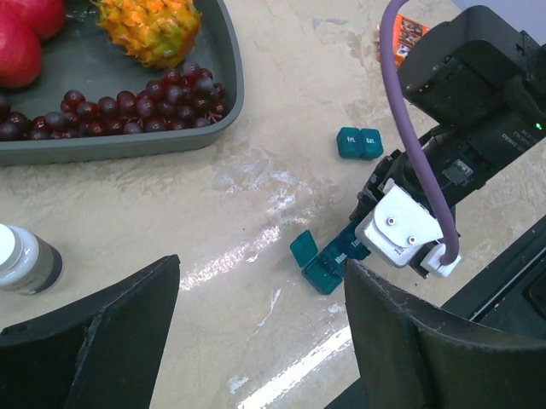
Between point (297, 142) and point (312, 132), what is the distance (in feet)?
0.099

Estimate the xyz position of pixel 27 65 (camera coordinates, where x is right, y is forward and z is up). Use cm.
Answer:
(-26.5, 34.8, 15.1)

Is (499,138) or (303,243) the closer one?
(499,138)

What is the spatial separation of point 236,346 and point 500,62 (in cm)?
32.3

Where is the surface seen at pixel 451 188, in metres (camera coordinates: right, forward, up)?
(0.146, 0.278, 0.016)

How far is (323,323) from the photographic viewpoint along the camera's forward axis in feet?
1.205

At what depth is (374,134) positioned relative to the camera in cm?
45.1

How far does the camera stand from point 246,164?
0.417 meters

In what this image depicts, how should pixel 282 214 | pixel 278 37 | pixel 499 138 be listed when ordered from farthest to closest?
pixel 278 37 → pixel 282 214 → pixel 499 138

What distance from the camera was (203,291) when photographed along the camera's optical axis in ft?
1.148

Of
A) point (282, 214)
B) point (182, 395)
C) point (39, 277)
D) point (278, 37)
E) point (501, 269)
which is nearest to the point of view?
point (39, 277)

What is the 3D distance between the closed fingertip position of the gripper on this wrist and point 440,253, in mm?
140

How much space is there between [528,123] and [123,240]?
373mm

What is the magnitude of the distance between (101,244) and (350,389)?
30.3 centimetres

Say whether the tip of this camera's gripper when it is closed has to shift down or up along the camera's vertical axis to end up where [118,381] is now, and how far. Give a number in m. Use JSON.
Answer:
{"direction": "down", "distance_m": 0.023}

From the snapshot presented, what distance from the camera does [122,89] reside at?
1.347 feet

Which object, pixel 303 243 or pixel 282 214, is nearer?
pixel 303 243

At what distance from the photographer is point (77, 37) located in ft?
1.385

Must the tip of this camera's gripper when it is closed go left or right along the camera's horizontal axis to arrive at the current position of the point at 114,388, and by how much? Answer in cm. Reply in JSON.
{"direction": "left", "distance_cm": 3.5}

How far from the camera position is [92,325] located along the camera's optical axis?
0.252 feet

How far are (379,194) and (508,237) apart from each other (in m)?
0.300

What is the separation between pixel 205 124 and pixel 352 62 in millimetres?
283

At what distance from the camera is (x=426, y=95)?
0.757 ft

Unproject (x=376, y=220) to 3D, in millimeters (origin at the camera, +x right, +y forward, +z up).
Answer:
(70, 237, -9)

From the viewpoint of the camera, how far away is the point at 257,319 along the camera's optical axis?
0.352 meters

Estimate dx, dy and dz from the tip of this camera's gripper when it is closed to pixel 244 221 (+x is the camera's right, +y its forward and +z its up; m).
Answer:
(-0.032, 0.241, 0.008)

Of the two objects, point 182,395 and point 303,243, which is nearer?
point 182,395
